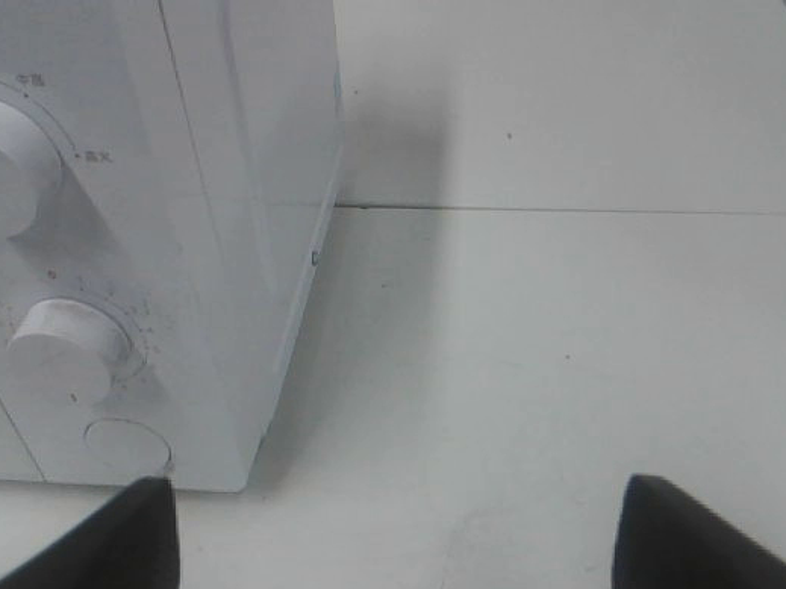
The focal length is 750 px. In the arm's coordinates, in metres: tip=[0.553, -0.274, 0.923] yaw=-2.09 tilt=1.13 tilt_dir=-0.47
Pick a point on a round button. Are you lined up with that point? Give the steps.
Round button: pixel (126, 445)
Spot straight below the gripper: below the picture
Error right in the picture: about -0.123 m
Error up in the picture: about 0.126 m
Picture right, in the arm's axes = (cos(yaw), sin(yaw)) = (cos(-2.09), sin(-2.09)) = (-0.496, -0.868)
Picture up, in the arm's axes = (-sin(yaw), cos(yaw)) = (0.868, -0.496)
Move = error right * picture right + error up * picture up = -0.123 * (-0.496, -0.868) + 0.126 * (0.868, -0.496) = (0.170, 0.044) m
New position = tip + move = (0.553, -0.274) + (0.170, 0.044) = (0.723, -0.230) m
Length of the move = sqrt(0.170^2 + 0.044^2) = 0.176 m
Lined up (within 0.02 m)? 0.176 >= 0.02, so no
